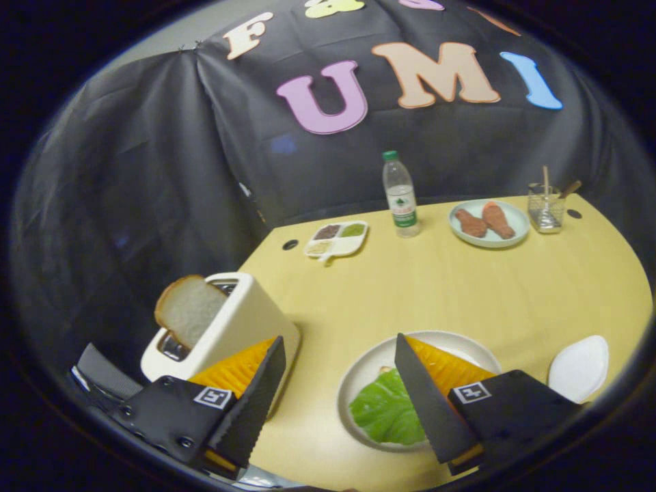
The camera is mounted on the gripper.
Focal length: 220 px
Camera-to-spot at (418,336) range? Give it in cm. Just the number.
26

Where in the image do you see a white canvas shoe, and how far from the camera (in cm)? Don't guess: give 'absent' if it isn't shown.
absent

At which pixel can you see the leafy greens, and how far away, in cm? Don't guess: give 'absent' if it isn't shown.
(385,409), 19 centimeters

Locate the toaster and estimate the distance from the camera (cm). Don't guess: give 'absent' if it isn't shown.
(242,321), 23 centimeters

